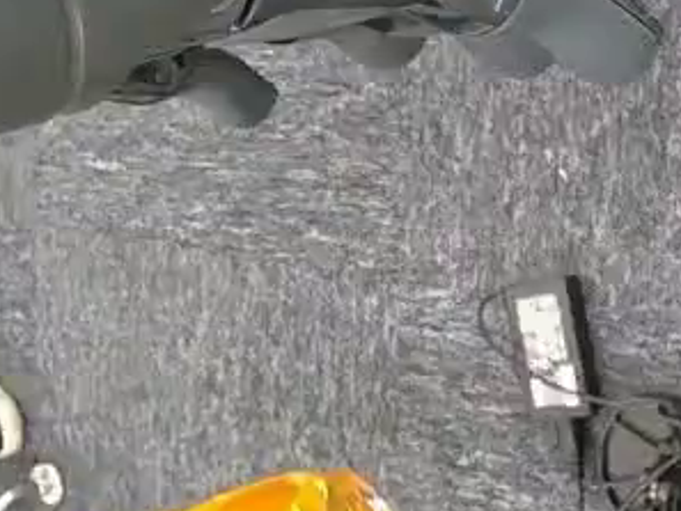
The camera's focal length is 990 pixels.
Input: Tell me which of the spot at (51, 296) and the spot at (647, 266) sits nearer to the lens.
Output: spot at (647, 266)
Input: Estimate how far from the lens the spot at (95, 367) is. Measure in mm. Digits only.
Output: 1105
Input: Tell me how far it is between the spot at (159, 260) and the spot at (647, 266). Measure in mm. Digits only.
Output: 516
